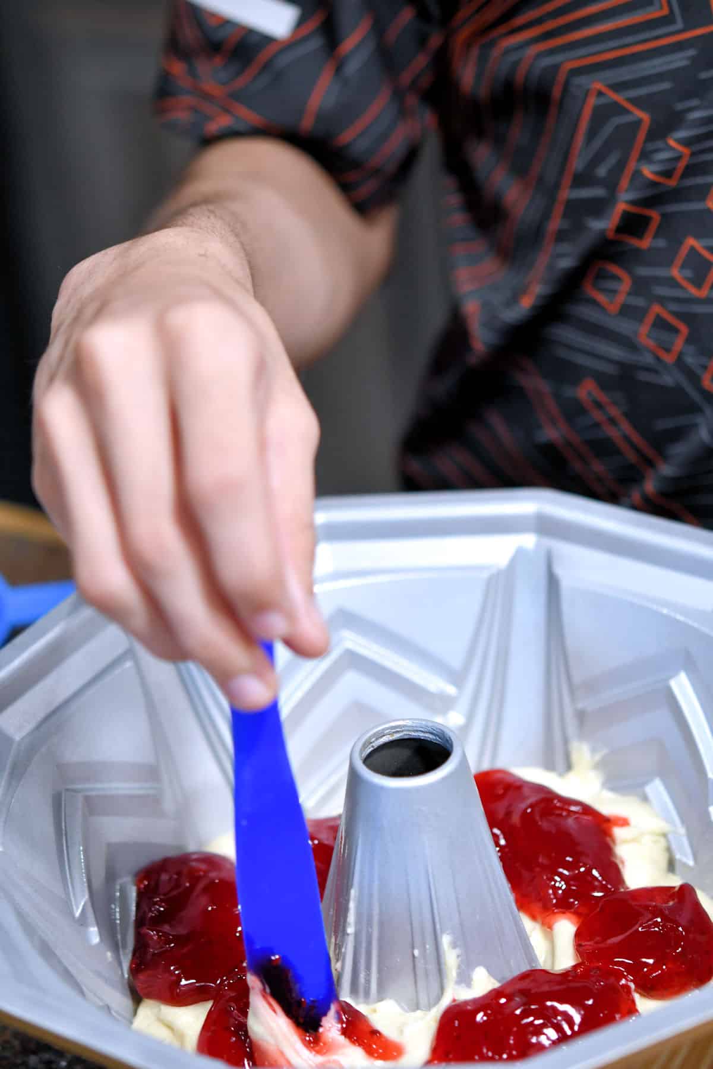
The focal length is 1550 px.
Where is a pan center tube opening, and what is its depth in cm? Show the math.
Pixel: (406, 750)
Edge pixels: (360, 757), (451, 744)
Apparent size = sqrt((451 - 360)^2 + (757 - 744)^2) = 92 px
Physical size: about 3.2 cm
Distance = focal length * physical size / apparent size = 1550 * 3.2 / 92 = 53.9 cm
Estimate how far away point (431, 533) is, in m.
0.66
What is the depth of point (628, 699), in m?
0.62
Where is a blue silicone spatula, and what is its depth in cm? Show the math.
Pixel: (276, 871)
Edge pixels: (263, 644), (302, 1025)
Apparent size = sqrt((302 - 263)^2 + (1025 - 644)^2) = 383 px
Physical size: about 12.3 cm
Distance = focal length * physical size / apparent size = 1550 * 12.3 / 383 = 49.8 cm
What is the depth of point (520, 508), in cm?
66.2
